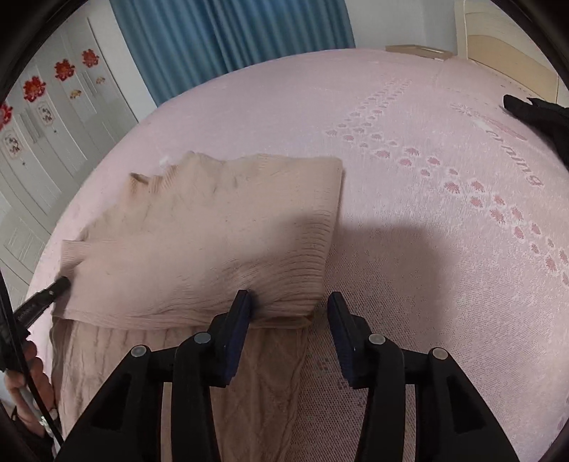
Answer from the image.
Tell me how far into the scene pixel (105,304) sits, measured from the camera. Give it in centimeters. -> about 14.7 cm
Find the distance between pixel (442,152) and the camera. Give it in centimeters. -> about 18.0 cm
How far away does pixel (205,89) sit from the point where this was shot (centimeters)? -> about 76.7 cm
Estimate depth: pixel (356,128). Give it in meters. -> about 0.235 m
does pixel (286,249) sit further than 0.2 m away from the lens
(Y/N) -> N
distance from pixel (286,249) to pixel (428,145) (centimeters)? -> about 19.9 cm
